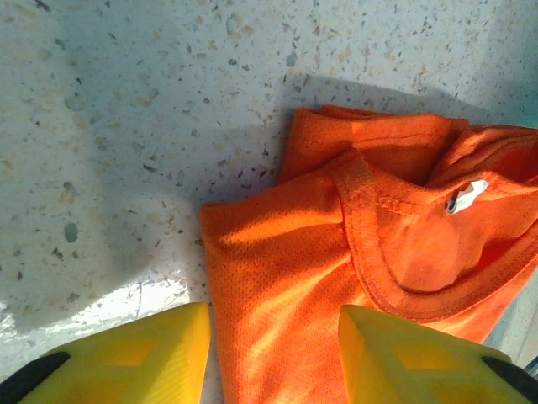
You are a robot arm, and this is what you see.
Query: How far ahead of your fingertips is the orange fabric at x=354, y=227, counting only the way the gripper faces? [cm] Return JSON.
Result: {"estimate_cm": 3.0}
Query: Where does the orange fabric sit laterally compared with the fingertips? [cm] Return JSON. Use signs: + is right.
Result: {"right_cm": 2.8}
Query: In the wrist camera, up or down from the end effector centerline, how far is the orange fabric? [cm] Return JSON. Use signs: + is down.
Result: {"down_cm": -1.3}
